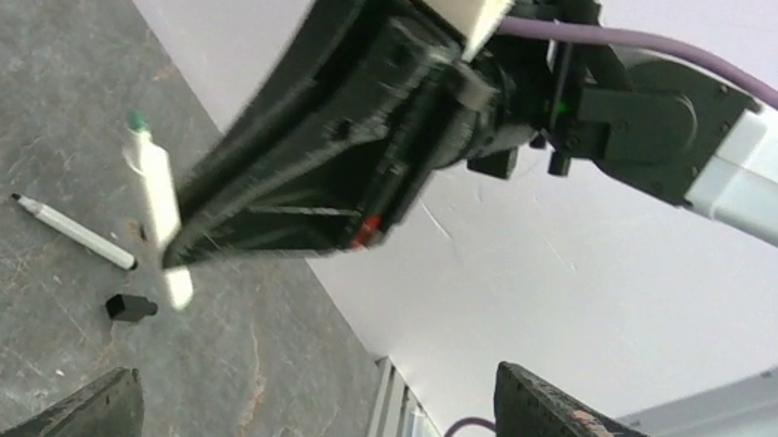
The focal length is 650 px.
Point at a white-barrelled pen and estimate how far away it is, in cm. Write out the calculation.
Position in the image: (103, 247)
Edge pixels: (12, 194), (134, 265)
Apparent size = √((134 − 12)² + (265 − 194)²) = 141 px
Physical size ≈ 8.1 cm
Depth = focal length × physical size ÷ apparent size = 650 × 8.1 ÷ 141 = 37.3 cm
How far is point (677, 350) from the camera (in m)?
0.689
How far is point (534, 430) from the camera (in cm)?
12.0
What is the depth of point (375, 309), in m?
0.732
